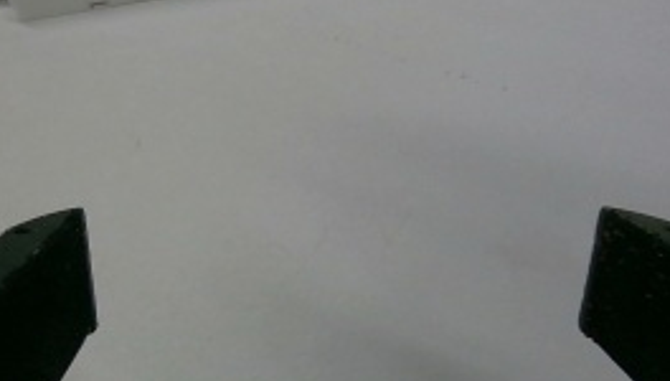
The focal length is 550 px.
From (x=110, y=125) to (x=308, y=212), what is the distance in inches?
3.38

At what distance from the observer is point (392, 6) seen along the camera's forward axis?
22.8 cm

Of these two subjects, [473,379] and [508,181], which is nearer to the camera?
[473,379]

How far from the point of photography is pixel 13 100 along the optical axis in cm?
21.0

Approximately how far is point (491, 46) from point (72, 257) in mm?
171

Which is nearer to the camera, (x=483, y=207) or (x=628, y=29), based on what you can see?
(x=483, y=207)

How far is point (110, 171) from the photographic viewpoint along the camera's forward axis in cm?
18.3

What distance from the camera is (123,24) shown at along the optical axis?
236 millimetres

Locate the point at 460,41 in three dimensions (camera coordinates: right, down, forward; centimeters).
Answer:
(4.6, -5.6, 21.2)

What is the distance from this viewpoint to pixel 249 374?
13.8 cm

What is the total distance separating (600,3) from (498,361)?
0.15 meters

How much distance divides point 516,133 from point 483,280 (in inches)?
2.18

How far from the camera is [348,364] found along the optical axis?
0.14 metres

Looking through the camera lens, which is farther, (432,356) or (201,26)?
(201,26)

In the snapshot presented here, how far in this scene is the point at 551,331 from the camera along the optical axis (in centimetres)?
14.1

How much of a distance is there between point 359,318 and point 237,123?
8.5 cm

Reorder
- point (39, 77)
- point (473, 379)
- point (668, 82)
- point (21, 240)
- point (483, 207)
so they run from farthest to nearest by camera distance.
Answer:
point (39, 77), point (668, 82), point (483, 207), point (473, 379), point (21, 240)

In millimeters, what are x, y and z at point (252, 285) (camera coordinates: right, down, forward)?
(-23, 27, 153)

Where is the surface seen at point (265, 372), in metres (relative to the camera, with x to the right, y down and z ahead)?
(-0.018, 0.046, 0.138)

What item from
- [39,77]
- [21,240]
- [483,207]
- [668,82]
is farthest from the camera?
[39,77]

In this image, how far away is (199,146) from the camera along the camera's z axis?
187 millimetres

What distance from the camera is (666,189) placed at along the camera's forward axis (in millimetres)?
165

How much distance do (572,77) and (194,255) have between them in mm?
139
